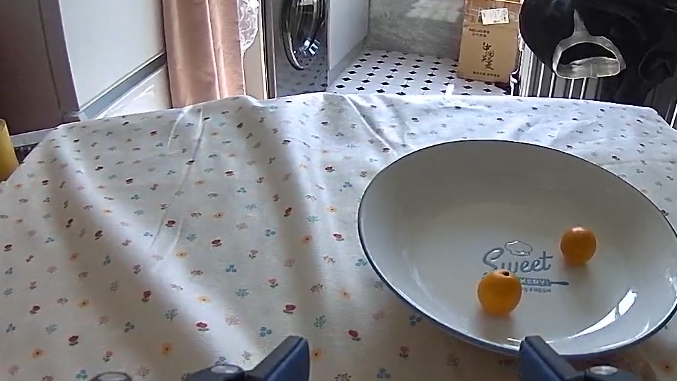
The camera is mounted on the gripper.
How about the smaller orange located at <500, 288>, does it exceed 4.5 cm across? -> No.
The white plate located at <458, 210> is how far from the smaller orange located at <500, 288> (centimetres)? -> 8.9 cm or so.
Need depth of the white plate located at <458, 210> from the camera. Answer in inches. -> It's 13.9 in away.
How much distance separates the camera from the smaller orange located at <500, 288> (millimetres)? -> Depth: 277 mm.
